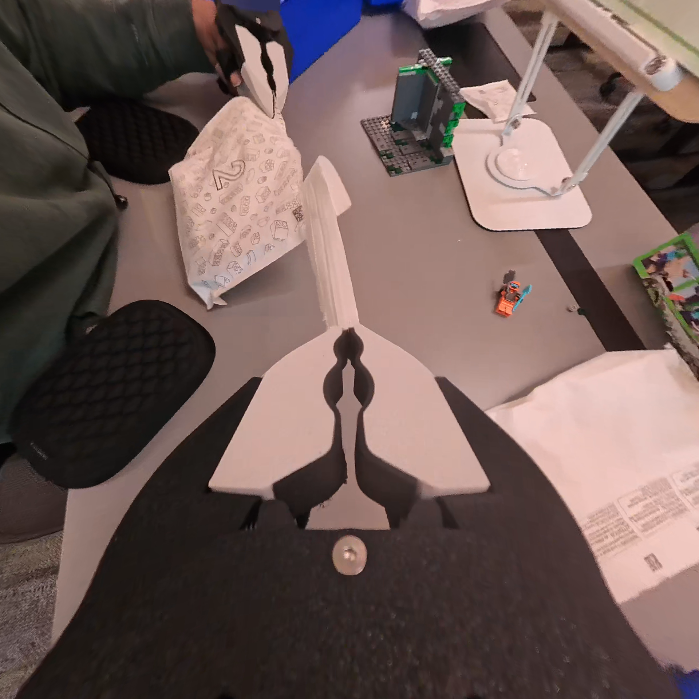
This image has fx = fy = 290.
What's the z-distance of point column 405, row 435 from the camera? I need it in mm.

76 millimeters

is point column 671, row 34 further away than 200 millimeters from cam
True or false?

True

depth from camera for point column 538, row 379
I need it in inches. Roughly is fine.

13 inches

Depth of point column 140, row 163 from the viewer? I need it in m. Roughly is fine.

0.39 meters

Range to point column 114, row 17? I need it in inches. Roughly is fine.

15 inches

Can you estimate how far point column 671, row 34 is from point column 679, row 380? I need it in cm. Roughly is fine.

30 centimeters

